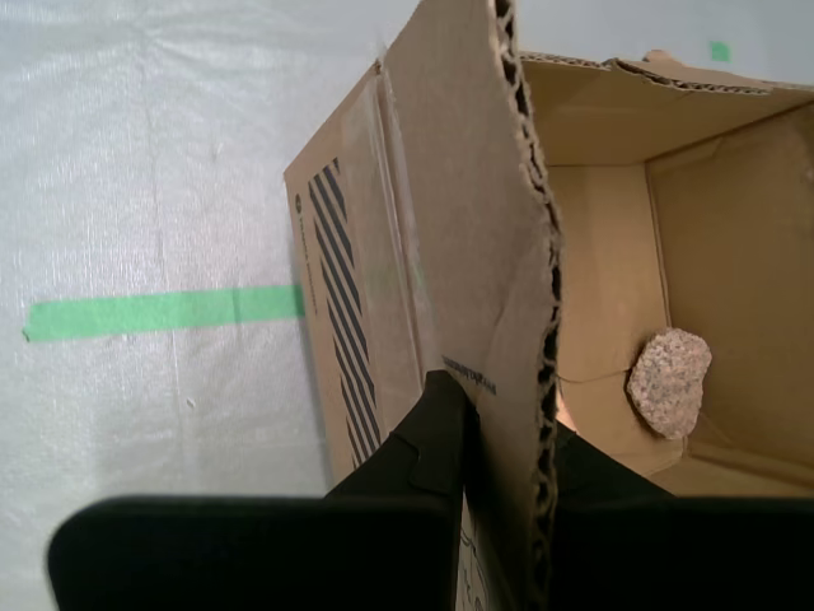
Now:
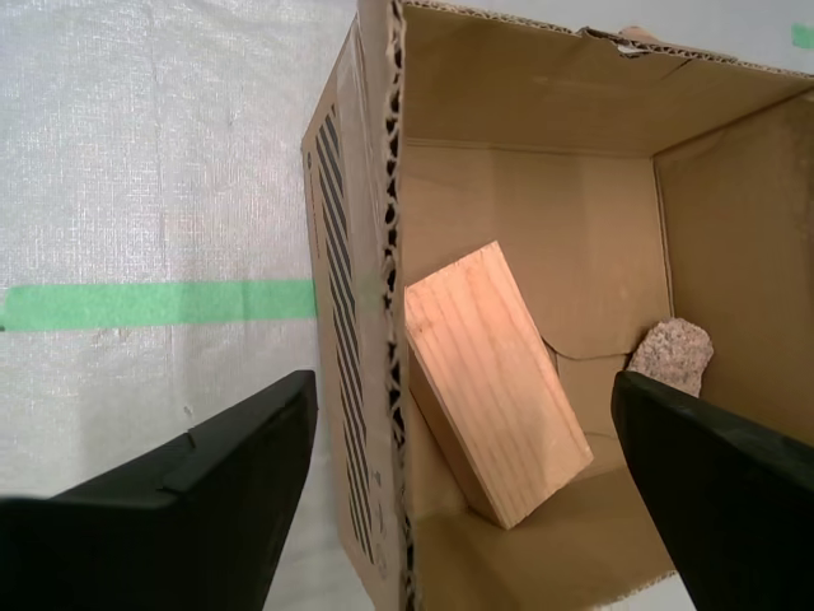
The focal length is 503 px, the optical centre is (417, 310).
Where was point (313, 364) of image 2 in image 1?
[299, 357]
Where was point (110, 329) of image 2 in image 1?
[119, 334]
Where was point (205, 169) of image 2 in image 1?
[195, 195]
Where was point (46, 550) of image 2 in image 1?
on the gripper
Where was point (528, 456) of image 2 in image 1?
hidden
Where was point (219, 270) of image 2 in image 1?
[211, 280]
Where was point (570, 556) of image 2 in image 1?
hidden
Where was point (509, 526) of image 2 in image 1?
hidden
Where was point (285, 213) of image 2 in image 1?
[266, 228]
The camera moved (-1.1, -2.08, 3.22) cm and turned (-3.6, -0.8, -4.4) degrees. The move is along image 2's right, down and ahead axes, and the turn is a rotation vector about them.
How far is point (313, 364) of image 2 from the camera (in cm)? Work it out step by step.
Same point in image 1: (299, 357)
Lens distortion: small
Corrected for the turn = (299, 357) rotated by (3.6, 0.8, 4.4) degrees = (305, 316)
Shift in y = 316 − 364 = -48 px
Pixels from centre = 316 − 310 = 6 px
Depth = (focal length × move down − pixels from centre × move ahead) / shift = (503 × (-2.08) − 6 × 3.22) / (-48) = (-1046.24 − 19.32) / (-48) = -1065.56 / (-48) = 22.2 cm
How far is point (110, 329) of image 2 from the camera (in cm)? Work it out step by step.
Same point in image 1: (119, 334)
Lens distortion: small
Corrected for the turn = (119, 334) rotated by (3.6, 0.8, 4.4) degrees = (129, 280)
Shift in y = 280 − 329 = -49 px
Pixels from centre = 280 − 310 = -30 px
Depth = (focal length × move down − pixels from centre × move ahead) / shift = (503 × (-2.08) − (-30) × 3.22) / (-49) = (-1046.24 − (-96.6)) / (-49) = -949.64 / (-49) = 19.4 cm
